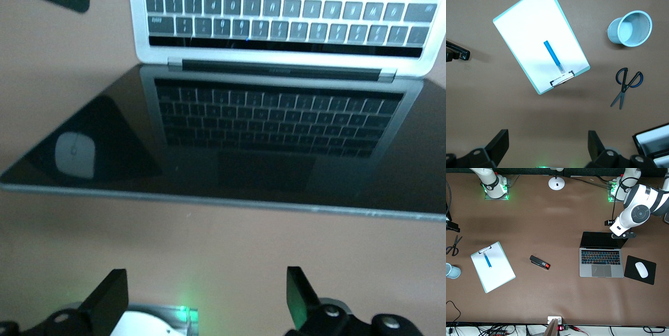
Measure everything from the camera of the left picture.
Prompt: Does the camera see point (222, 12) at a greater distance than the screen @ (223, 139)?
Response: Yep.

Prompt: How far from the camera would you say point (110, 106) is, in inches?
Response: 8.1 inches.

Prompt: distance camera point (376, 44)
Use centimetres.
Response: 26.2 centimetres.

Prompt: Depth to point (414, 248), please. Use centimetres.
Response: 38.2 centimetres.

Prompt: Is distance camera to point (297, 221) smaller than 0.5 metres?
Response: Yep.

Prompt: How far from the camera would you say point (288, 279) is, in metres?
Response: 0.144 metres.

